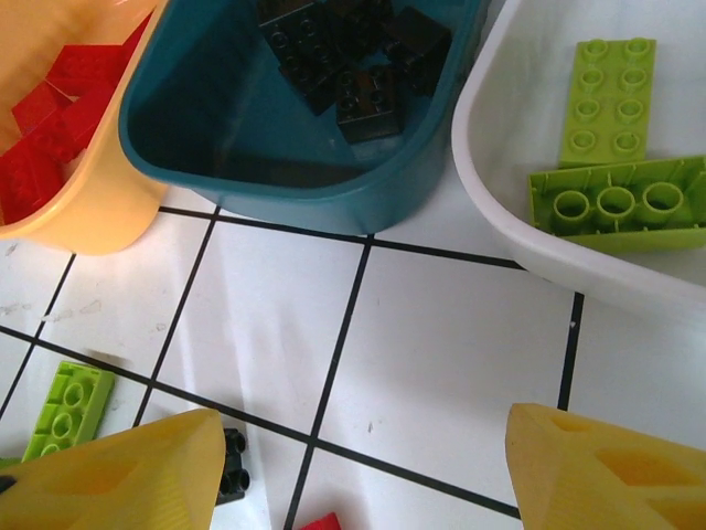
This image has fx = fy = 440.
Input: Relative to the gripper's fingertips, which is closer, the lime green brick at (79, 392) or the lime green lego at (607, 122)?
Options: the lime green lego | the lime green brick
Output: the lime green lego
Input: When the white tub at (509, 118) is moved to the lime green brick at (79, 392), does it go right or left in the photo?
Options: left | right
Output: left
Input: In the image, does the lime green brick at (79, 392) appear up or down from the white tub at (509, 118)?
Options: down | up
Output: down
